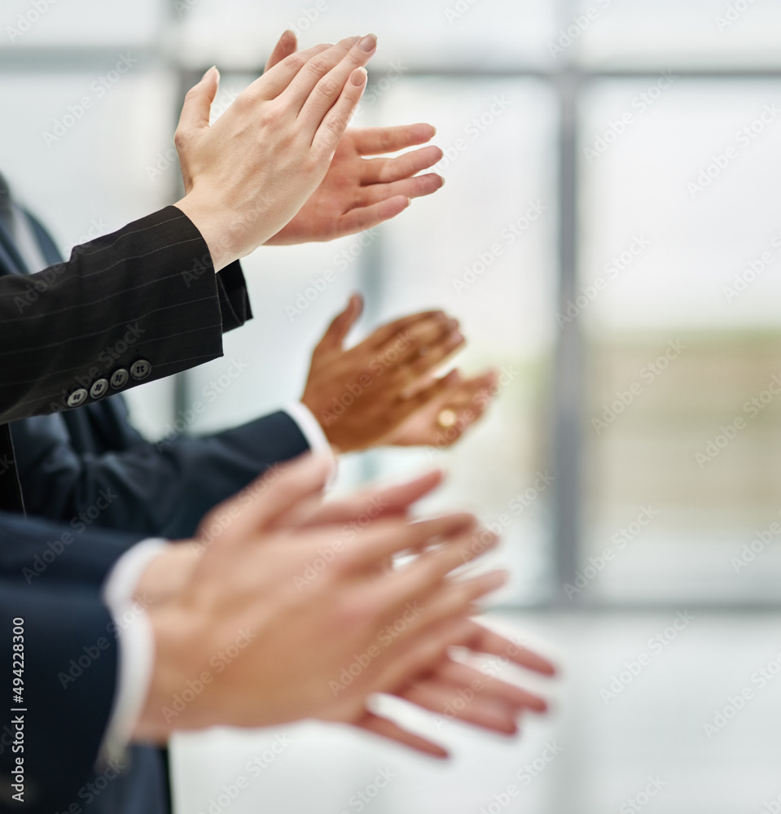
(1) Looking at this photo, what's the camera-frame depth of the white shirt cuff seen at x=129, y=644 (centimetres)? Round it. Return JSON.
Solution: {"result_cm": 39}
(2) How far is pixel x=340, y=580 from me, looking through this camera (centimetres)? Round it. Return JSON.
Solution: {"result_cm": 39}
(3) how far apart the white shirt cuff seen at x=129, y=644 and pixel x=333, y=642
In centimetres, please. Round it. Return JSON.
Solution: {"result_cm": 8}
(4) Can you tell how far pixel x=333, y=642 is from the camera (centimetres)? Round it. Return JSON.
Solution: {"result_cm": 39}
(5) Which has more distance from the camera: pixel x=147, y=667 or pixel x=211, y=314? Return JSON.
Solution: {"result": "pixel x=211, y=314"}
